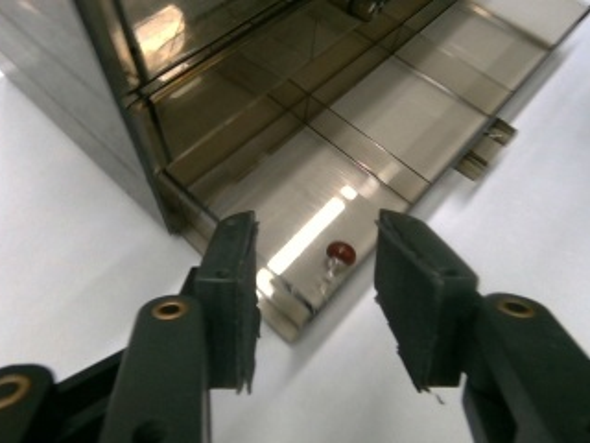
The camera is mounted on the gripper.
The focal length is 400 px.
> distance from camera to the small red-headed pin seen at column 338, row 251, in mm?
149
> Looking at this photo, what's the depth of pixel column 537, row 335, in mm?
61
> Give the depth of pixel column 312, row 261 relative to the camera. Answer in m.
0.157
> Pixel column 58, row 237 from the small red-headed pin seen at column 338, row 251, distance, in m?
0.110
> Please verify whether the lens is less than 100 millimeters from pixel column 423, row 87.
no
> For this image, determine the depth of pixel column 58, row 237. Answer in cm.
15.3
